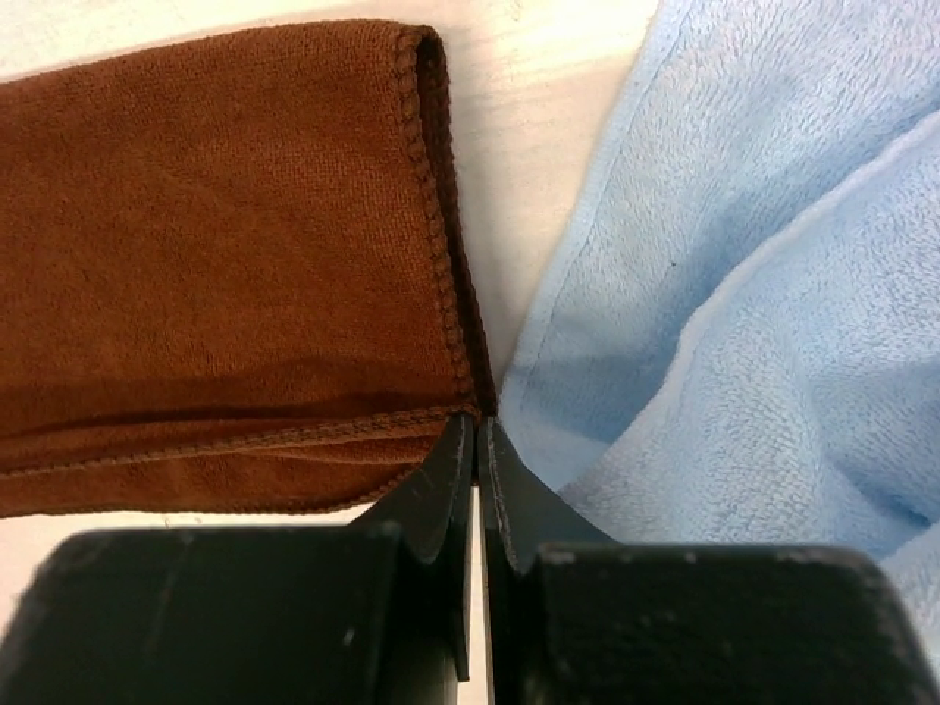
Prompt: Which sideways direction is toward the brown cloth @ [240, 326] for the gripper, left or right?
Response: left

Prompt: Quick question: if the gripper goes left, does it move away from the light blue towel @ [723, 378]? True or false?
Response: true

